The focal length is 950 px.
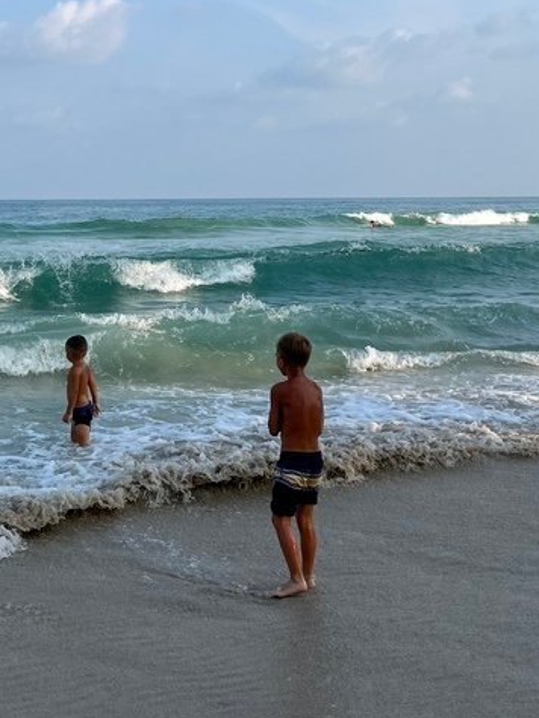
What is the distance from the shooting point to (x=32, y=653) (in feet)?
15.9

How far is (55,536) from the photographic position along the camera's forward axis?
21.7 feet

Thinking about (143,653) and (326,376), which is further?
(326,376)

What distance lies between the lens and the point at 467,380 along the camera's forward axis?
12363 mm

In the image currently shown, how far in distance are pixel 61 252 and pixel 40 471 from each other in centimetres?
2185

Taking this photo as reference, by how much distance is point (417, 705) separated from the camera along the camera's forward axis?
4426 mm

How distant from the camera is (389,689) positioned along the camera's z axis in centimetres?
457

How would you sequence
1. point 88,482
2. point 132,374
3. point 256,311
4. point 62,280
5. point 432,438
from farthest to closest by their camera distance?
1. point 62,280
2. point 256,311
3. point 132,374
4. point 432,438
5. point 88,482

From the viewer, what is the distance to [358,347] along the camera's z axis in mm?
14633

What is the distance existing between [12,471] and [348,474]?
278cm

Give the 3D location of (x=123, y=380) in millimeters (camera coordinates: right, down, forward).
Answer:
(-1871, 273, 12223)

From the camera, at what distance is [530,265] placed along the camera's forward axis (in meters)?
27.1

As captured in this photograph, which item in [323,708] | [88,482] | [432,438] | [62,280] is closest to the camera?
[323,708]

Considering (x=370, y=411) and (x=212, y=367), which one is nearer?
(x=370, y=411)

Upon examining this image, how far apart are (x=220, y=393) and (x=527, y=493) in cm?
438

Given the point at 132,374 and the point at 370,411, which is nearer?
the point at 370,411

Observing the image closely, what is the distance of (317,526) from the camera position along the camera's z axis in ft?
23.2

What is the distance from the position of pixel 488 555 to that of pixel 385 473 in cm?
196

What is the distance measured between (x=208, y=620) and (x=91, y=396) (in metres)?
3.95

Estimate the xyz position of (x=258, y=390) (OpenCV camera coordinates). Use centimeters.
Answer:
(-15, 35, 1174)

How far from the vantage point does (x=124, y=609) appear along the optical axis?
5.43m

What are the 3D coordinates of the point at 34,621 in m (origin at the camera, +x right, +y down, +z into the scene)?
(-1.26, 1.39, 5.24)

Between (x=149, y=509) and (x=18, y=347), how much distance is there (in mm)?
6278
